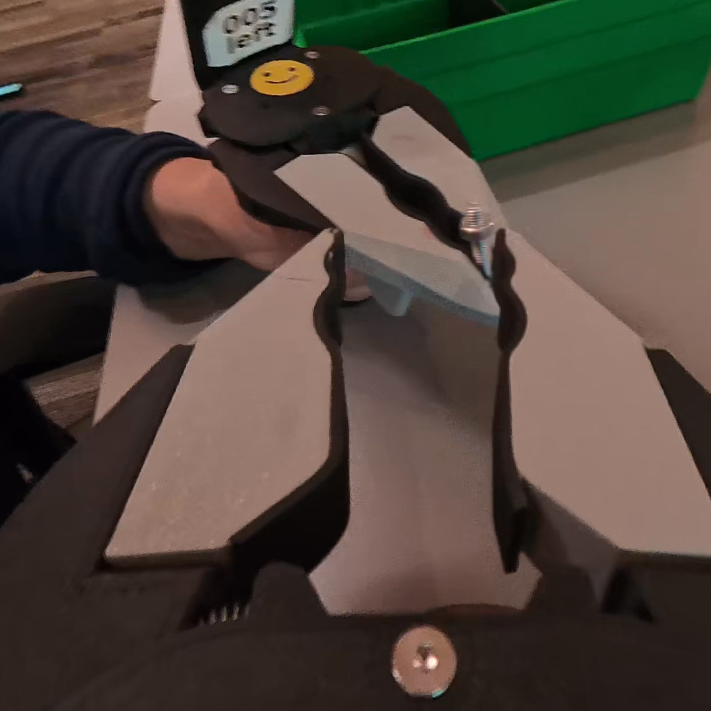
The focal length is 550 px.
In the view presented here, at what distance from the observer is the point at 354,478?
10.05 inches

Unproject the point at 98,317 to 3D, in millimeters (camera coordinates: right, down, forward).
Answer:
(-193, -34, 450)

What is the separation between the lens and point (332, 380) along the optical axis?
3.53 inches

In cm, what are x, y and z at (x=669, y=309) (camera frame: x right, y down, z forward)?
(16.3, -2.5, 26.2)

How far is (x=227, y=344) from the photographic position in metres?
0.10

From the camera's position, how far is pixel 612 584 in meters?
0.07

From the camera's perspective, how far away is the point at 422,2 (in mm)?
442

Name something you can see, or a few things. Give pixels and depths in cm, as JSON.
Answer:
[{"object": "green divided bin", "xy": [546, 71], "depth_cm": 31.2}]

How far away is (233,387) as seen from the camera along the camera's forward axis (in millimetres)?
89

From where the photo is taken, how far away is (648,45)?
308 millimetres

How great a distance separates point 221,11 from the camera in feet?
0.64
